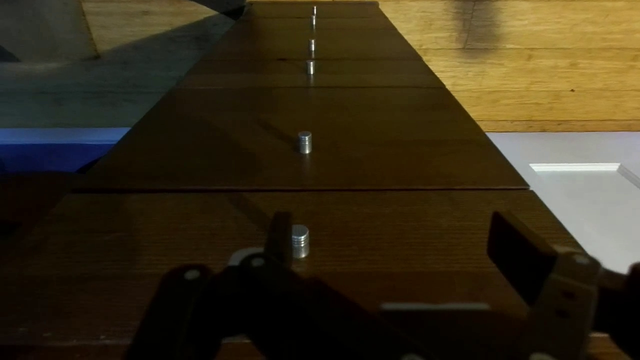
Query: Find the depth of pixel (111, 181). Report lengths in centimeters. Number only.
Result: 28.5
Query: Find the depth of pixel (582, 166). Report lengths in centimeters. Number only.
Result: 111.2
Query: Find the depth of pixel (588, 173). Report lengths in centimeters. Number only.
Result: 108.0
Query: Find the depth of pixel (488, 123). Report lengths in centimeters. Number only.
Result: 132.0
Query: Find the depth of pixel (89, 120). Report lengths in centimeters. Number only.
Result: 133.0
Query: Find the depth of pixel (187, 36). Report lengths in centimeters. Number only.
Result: 116.7
